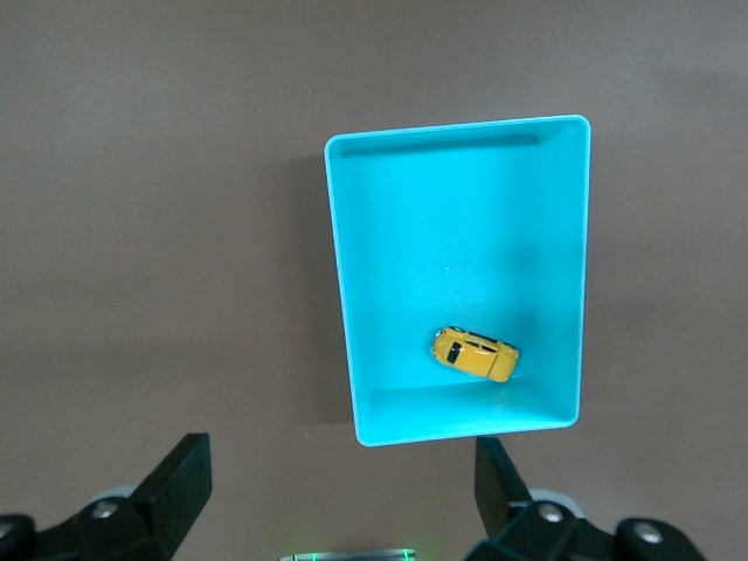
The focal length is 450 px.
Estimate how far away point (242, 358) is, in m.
0.557
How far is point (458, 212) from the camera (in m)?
0.522
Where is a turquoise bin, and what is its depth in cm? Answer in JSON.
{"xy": [461, 219], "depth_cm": 52.4}
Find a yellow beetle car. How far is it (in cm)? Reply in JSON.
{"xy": [479, 355], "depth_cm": 53.3}
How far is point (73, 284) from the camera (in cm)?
52.5
